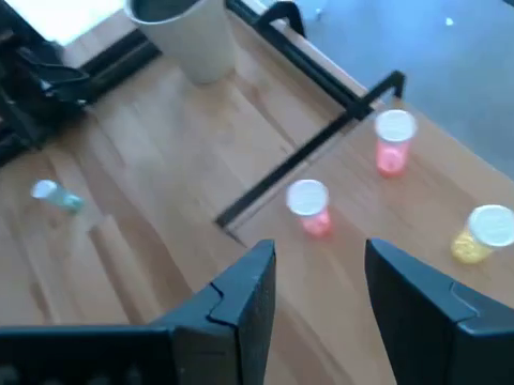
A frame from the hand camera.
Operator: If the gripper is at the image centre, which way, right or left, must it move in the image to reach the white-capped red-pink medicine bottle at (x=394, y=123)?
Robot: right
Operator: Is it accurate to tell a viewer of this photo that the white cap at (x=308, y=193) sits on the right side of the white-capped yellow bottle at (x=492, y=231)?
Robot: no
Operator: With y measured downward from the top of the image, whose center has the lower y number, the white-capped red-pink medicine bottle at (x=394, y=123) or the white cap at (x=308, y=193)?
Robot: the white-capped red-pink medicine bottle
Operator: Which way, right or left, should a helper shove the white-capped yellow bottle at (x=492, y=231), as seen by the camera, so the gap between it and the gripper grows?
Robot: right
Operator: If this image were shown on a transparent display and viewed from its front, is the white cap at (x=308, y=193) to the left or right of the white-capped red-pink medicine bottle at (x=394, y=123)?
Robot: left
